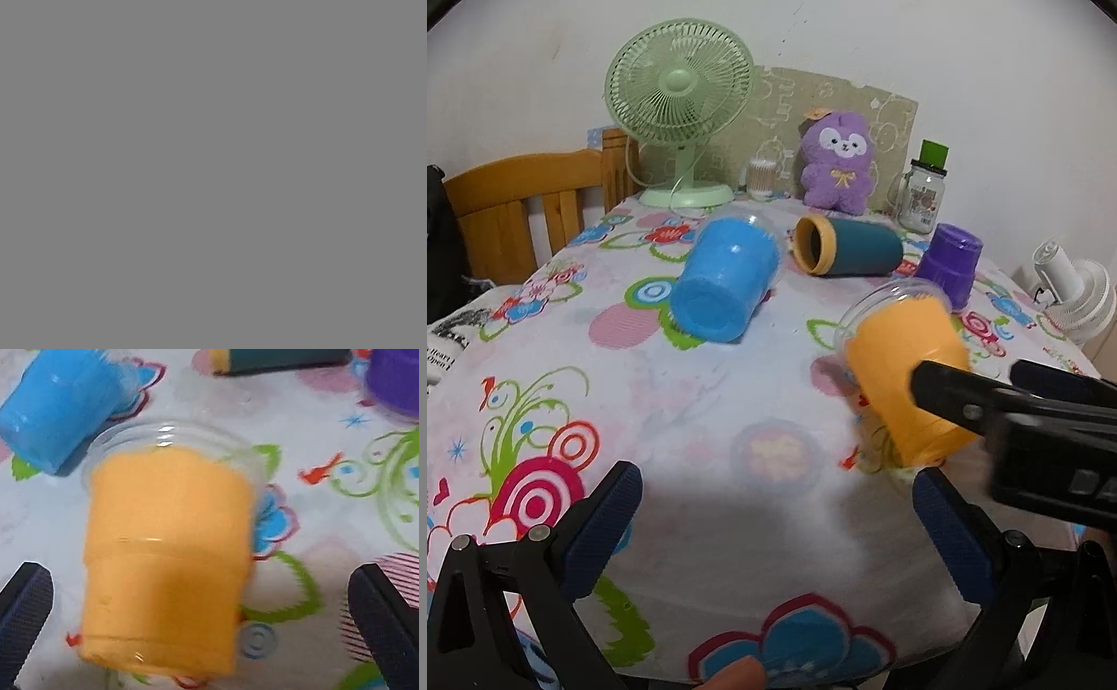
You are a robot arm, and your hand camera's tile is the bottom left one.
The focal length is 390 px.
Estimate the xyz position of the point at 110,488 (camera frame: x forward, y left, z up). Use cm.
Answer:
(13.1, 3.4, 1.0)

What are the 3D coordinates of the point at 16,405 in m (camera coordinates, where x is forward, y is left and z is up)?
(0.198, 0.113, 0.063)

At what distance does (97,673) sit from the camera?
0.498ft

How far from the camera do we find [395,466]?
200 mm

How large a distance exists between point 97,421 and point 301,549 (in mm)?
144

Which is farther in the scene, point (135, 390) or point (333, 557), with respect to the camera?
point (135, 390)

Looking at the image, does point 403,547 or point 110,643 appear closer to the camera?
point 110,643

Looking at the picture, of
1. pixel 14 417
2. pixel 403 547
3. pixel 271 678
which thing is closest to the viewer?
pixel 271 678

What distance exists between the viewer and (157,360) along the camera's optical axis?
0.30 meters

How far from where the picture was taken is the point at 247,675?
0.477ft

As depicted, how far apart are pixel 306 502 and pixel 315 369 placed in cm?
12.9

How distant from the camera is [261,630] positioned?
0.515ft

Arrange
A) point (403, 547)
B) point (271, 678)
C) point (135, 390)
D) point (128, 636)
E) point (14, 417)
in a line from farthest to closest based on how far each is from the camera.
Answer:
point (135, 390) > point (14, 417) > point (403, 547) > point (271, 678) > point (128, 636)

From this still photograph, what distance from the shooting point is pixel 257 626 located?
15.8cm

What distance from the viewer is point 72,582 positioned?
182 millimetres

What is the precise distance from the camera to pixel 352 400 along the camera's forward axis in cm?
23.9

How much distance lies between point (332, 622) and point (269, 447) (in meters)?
0.11

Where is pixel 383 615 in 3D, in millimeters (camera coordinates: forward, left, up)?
(92, -45, -26)

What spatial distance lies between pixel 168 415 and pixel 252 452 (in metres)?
0.07

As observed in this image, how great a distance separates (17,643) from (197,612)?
5.6 centimetres

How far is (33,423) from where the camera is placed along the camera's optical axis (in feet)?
0.64

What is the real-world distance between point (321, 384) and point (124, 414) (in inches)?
5.58

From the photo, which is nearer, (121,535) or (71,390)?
(121,535)
